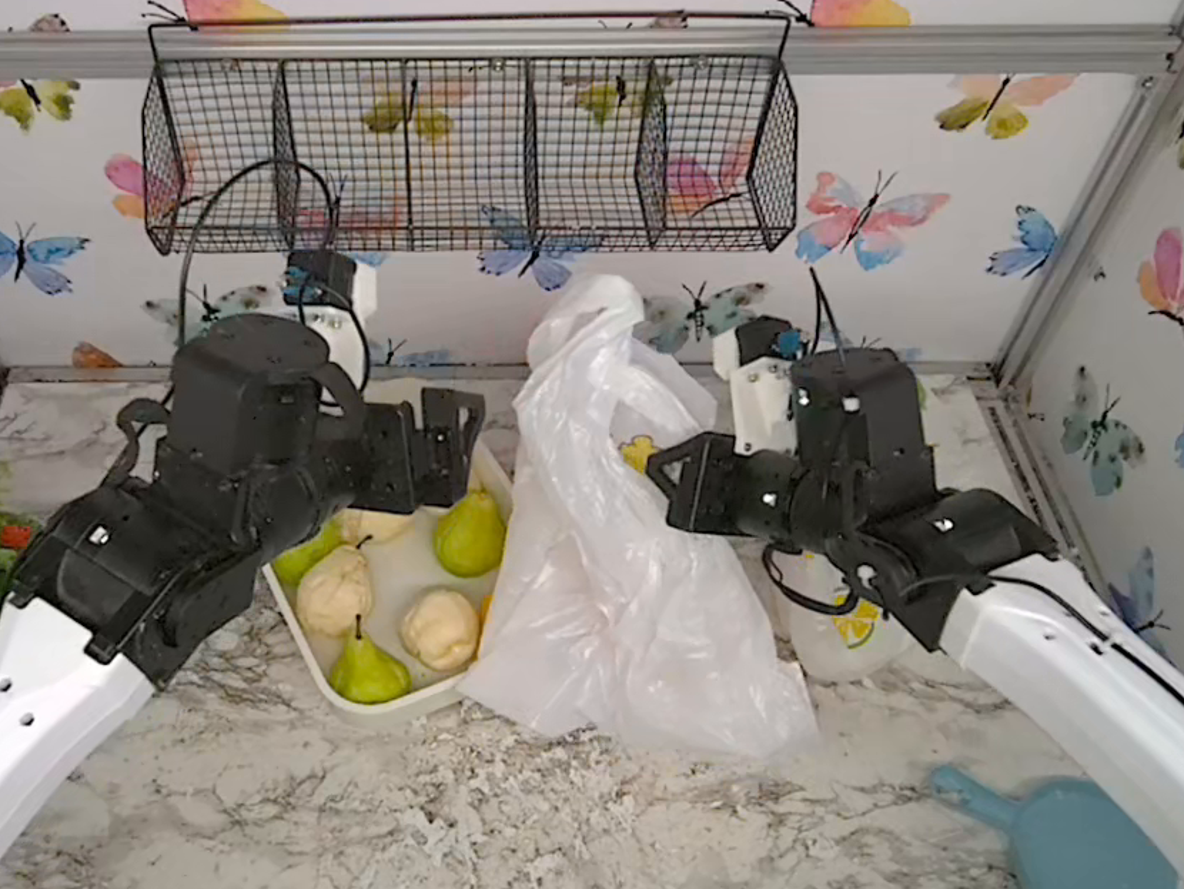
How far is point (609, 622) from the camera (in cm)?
80.1
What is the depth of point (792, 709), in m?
0.82
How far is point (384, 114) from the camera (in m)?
0.98
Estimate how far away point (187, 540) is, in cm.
47.8
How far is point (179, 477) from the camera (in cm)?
50.1
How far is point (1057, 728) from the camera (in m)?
0.52
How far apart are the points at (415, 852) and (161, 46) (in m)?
0.72
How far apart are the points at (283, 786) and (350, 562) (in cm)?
20.6
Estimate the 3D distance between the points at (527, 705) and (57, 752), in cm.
47.9
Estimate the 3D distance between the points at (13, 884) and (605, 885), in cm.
47.9
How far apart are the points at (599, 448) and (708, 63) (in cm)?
40.2
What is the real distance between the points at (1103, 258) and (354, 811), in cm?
93.0
